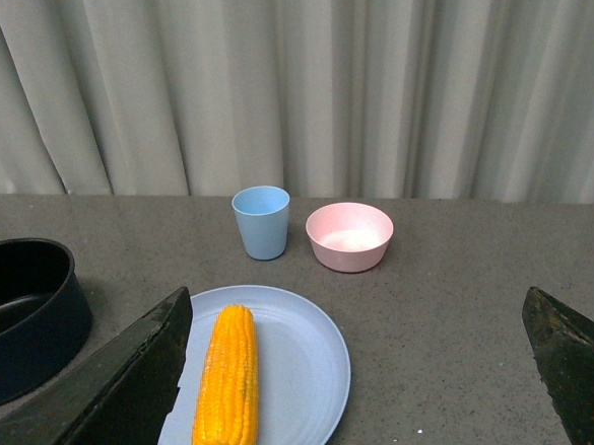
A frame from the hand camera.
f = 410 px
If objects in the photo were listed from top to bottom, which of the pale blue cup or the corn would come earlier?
the pale blue cup
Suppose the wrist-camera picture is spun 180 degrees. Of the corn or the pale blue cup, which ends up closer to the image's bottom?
the pale blue cup
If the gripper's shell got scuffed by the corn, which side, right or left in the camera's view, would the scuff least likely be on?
right
